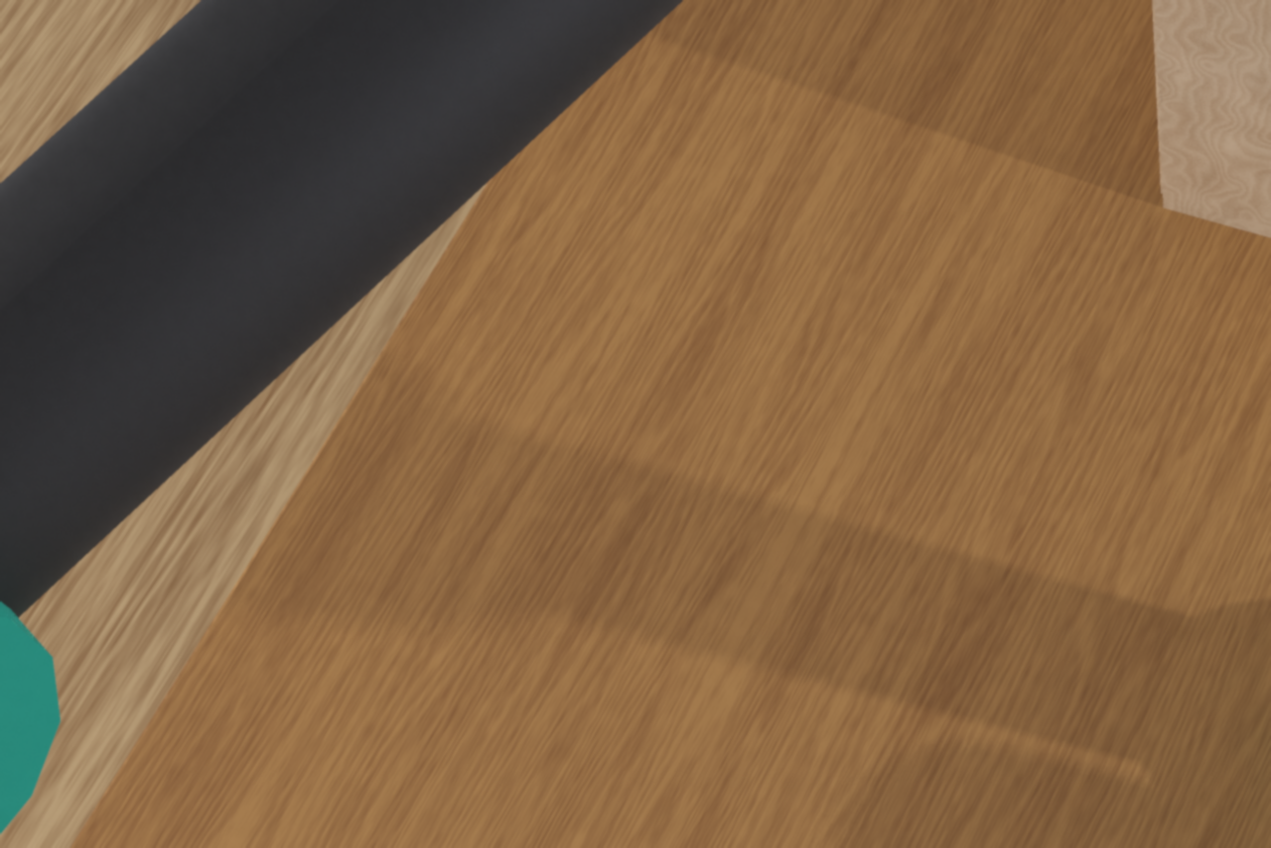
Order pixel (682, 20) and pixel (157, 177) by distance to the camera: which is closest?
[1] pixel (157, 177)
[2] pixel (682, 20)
1

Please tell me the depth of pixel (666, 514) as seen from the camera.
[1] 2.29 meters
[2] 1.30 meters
2

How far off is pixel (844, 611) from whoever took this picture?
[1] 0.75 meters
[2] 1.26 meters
2

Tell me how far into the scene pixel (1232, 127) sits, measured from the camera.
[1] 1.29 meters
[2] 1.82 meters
1

